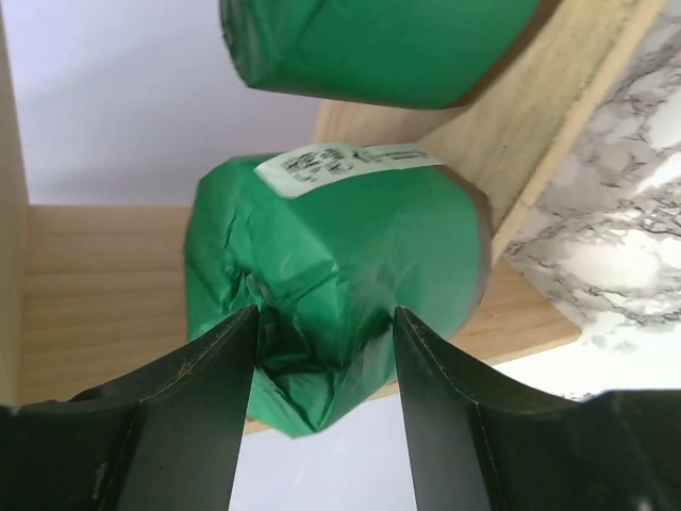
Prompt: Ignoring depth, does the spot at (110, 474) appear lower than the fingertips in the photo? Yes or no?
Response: yes

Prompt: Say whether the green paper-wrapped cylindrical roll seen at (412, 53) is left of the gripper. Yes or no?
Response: no

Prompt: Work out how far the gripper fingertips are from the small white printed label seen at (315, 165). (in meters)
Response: 0.054 meters

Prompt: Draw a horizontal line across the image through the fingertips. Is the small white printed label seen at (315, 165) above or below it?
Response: above

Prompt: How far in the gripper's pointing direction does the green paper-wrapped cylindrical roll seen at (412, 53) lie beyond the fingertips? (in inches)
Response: 3.2 inches

